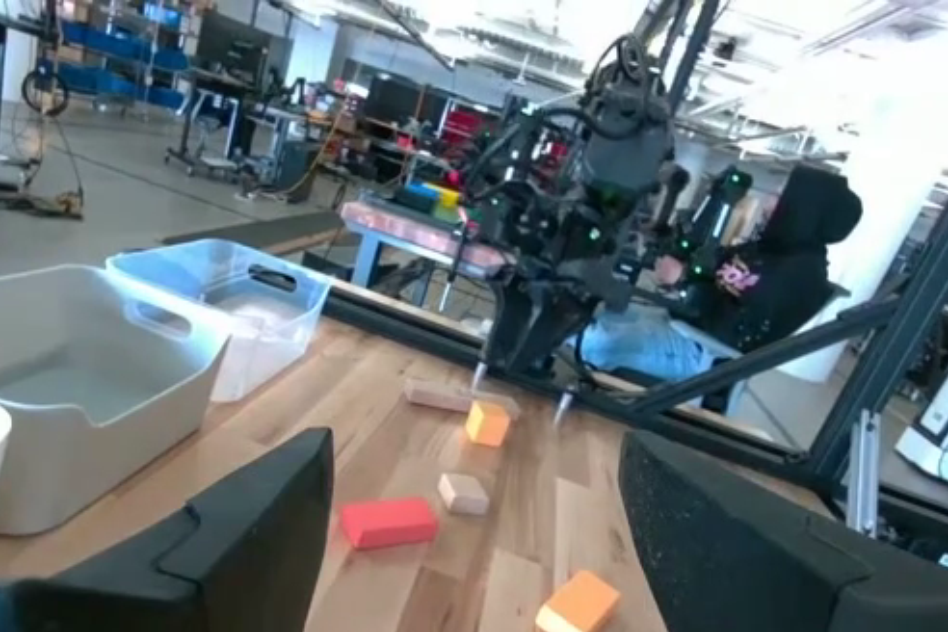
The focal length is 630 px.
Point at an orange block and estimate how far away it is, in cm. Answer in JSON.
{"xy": [575, 613], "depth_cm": 36.7}
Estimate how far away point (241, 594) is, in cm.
6.6
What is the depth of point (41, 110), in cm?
394.5
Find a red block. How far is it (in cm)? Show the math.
Position in the image: (382, 523)
Endpoints: (343, 528), (434, 517)
Size in the image = sqrt((434 - 343)^2 + (528 - 517)^2) = 92 px
True size ≈ 6.2 cm
Depth = focal length * true size / size in the image = 630 * 6.2 / 92 = 42.5 cm
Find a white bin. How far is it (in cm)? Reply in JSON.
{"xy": [45, 336], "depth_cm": 45.0}
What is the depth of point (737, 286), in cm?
170.4
